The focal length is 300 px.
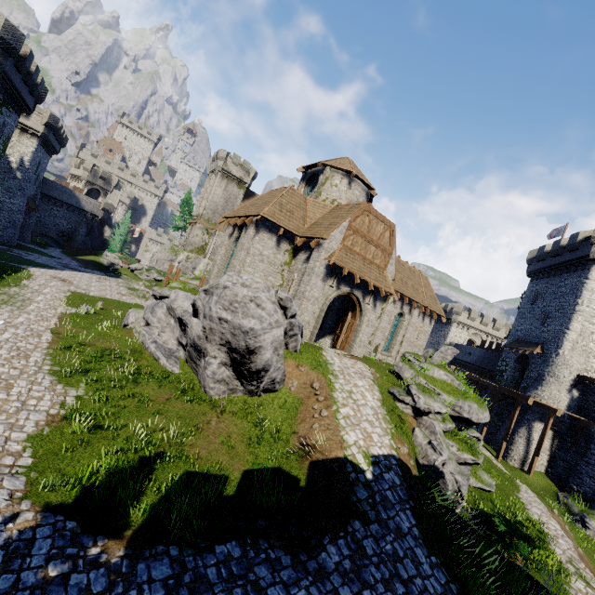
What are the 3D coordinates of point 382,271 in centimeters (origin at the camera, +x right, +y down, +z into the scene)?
(567, -177, 1984)

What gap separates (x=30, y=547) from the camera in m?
5.55

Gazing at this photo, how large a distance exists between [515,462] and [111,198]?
295 ft

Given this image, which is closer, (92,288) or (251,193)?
(92,288)

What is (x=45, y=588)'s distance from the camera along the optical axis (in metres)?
5.03

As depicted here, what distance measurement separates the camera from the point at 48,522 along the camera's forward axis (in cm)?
613

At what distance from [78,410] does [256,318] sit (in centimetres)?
670

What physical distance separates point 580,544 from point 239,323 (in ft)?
73.8

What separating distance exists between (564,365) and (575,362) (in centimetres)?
83

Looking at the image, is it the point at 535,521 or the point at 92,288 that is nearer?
the point at 535,521

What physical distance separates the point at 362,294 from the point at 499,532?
12.9 metres

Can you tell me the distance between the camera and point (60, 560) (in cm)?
554

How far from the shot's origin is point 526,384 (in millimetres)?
29875

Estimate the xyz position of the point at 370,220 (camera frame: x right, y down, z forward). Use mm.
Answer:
(4538, -4770, 18500)

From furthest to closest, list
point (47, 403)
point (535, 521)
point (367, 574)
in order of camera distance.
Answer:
point (535, 521), point (47, 403), point (367, 574)

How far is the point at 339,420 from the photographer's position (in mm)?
11789

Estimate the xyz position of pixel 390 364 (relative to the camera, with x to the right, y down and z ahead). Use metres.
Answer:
(7.33, 5.34, 23.56)

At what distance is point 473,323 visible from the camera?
53844mm

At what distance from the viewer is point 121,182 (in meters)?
78.2

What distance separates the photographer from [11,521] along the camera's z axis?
5.88m

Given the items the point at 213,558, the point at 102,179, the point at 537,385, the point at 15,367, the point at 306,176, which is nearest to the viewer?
the point at 213,558

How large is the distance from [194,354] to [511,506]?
18.4m

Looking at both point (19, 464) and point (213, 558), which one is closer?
point (213, 558)
